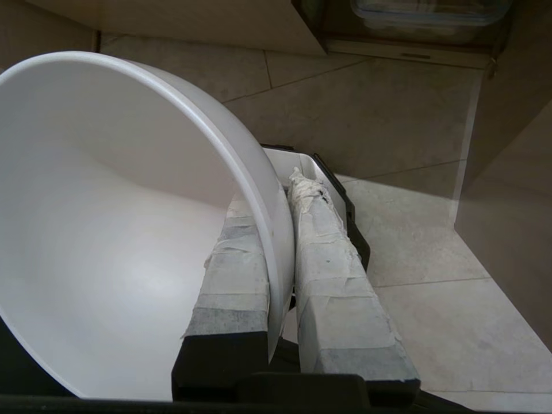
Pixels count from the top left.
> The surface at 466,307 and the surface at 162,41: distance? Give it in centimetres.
132.0 centimetres
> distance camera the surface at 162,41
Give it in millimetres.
1300 millimetres
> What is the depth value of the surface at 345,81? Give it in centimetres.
113.0 centimetres
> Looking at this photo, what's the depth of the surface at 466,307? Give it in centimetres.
111.5 centimetres
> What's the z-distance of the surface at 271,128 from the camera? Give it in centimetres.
122.7 centimetres
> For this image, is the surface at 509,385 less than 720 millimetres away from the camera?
no
